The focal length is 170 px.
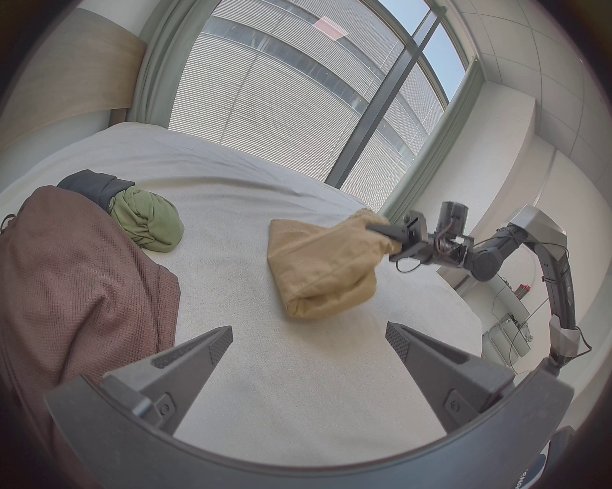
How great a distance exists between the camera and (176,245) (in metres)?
0.21

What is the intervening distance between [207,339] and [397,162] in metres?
1.98

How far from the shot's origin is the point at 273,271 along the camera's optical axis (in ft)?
0.84

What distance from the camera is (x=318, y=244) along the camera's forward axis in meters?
0.25

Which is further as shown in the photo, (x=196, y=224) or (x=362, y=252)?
(x=196, y=224)

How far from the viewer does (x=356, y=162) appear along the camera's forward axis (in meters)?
1.35

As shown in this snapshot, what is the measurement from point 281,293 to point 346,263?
95mm

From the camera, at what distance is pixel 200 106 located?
72.1cm

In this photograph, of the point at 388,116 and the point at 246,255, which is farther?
the point at 388,116

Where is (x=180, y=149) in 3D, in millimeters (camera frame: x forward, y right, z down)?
(479, -475, -362)

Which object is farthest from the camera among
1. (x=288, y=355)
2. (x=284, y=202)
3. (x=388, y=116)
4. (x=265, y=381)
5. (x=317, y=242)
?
(x=388, y=116)

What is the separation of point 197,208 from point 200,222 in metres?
0.04

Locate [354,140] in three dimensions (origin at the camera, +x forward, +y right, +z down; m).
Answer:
(1.253, 0.425, -0.901)

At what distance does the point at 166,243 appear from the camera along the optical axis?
19.0cm

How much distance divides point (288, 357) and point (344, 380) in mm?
82

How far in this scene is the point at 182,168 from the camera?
0.37 metres

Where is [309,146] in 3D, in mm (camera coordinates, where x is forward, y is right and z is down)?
(1207, 29, -787)

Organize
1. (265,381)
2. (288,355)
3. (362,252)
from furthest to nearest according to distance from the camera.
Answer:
(362,252) → (288,355) → (265,381)

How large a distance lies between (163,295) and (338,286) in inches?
8.20

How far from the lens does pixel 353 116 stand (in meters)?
1.14

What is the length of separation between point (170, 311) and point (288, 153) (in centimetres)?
130.9

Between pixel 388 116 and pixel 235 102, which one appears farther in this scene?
pixel 388 116

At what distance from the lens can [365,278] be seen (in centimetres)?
21.1
